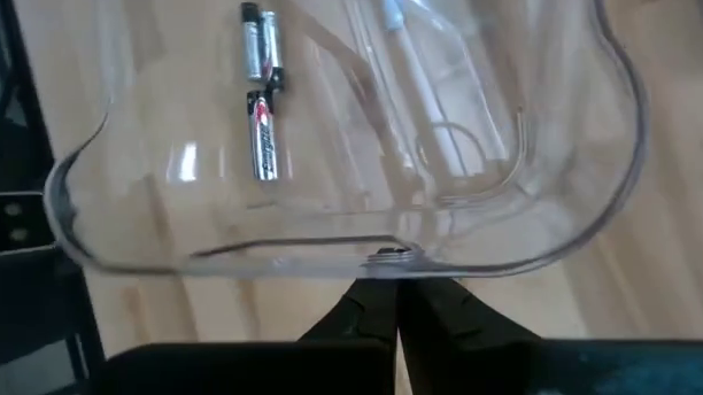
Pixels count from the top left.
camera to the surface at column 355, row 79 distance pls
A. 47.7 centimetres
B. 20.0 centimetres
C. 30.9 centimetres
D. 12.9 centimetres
B
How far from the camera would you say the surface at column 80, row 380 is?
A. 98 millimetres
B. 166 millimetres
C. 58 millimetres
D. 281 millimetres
D
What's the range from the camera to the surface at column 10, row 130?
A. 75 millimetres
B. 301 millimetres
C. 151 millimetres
B
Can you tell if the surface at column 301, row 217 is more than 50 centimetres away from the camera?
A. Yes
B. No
B
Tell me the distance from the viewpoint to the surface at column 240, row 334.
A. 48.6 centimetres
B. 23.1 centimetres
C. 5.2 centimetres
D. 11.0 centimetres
B
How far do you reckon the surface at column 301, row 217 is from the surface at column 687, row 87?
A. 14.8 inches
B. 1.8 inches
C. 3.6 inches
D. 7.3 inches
D
